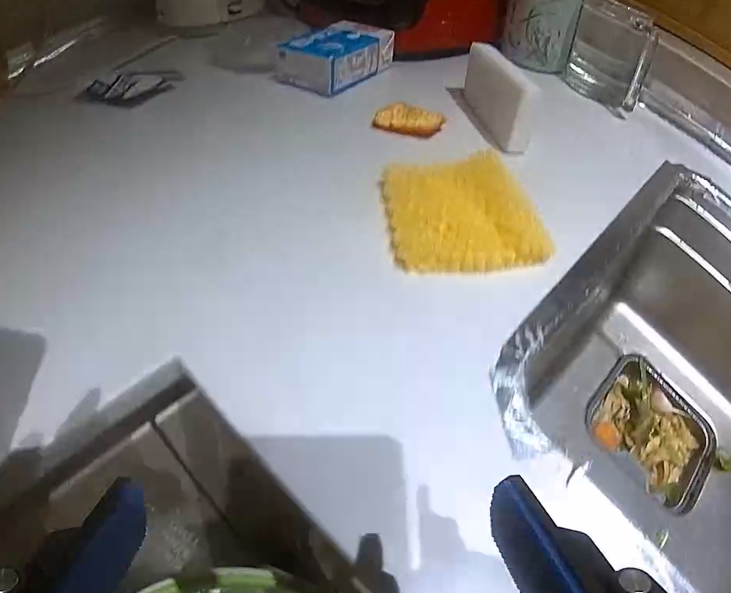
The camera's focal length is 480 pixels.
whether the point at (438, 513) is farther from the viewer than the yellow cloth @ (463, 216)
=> No.
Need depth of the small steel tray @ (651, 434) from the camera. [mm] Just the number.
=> 449
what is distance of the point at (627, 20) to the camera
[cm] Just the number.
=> 40.2
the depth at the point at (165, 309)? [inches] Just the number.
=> 9.6
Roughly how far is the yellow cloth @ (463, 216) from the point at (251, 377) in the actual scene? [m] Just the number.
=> 0.160
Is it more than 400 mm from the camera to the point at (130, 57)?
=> Yes.
